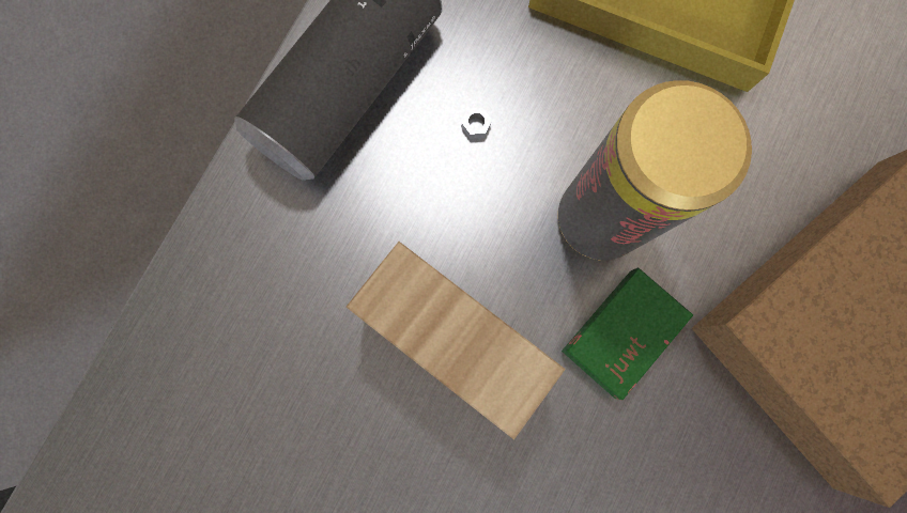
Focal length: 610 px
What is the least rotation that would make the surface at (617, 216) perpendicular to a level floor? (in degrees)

around 0°

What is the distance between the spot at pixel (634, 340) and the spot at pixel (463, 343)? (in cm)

around 11 centimeters

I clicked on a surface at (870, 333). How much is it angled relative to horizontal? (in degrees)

around 0°

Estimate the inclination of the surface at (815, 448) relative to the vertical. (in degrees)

around 0°

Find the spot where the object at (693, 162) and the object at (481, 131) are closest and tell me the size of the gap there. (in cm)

around 6 centimeters

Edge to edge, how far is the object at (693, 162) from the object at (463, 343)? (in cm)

around 7 centimeters

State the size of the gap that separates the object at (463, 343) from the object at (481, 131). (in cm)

around 9 centimeters

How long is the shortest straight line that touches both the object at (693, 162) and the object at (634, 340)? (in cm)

around 1 centimeter

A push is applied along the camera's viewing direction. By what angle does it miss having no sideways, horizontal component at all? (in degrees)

around 9°

